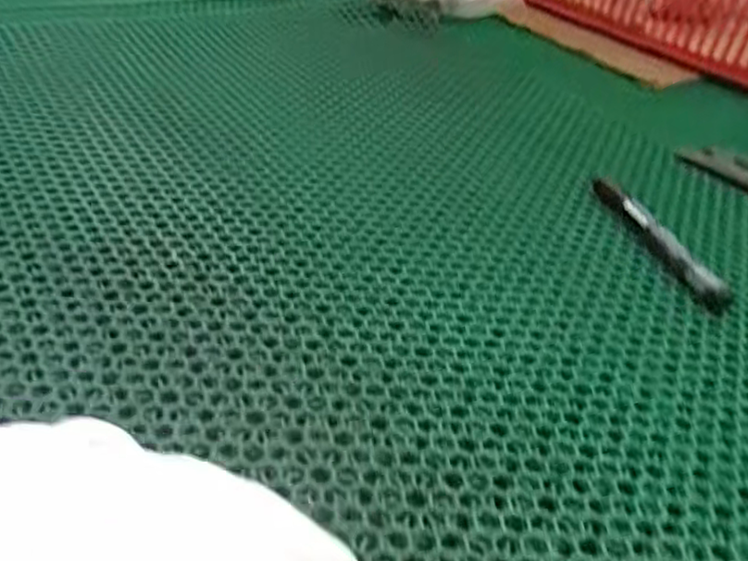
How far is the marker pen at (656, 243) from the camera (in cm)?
48.4
